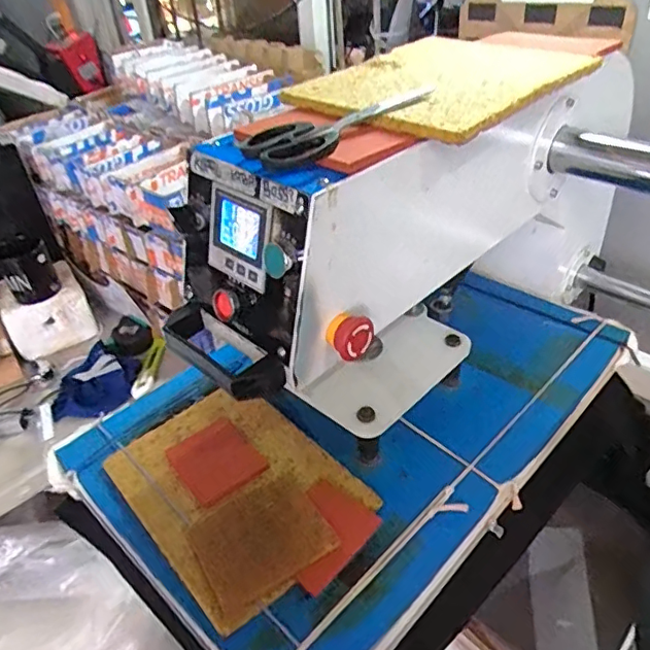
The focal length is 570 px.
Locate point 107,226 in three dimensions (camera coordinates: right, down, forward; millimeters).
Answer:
(-410, -187, 1083)

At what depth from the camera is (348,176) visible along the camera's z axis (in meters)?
0.42

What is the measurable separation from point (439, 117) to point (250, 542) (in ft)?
1.35

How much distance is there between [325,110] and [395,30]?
0.96 metres

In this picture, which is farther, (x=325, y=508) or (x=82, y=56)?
(x=82, y=56)

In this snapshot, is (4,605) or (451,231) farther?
(4,605)

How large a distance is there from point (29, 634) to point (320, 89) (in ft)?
3.32

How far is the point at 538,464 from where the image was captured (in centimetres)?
65.6

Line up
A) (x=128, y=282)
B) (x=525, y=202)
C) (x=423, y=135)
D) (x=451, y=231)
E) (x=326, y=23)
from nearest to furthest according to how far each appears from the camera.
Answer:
(x=423, y=135)
(x=451, y=231)
(x=525, y=202)
(x=128, y=282)
(x=326, y=23)

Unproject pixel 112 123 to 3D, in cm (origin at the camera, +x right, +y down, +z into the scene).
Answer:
(-47.2, -44.9, 126.9)

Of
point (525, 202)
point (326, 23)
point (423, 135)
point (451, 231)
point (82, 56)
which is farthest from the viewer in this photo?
point (82, 56)

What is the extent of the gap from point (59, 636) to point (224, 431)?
622 mm

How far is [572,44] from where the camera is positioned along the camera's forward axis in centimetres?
69.9

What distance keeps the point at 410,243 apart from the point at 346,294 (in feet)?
0.27

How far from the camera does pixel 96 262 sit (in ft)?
3.97

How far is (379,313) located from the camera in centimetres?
52.1

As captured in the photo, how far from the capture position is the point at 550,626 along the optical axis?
0.63 metres

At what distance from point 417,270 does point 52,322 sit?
0.86 m

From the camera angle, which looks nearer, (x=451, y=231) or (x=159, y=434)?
(x=451, y=231)

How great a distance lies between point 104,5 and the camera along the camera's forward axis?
2149 millimetres

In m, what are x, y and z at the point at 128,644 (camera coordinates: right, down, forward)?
(-0.313, 0.508, 0.929)

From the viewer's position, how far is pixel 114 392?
3.390 ft

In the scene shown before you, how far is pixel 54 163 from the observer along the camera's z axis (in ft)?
3.69
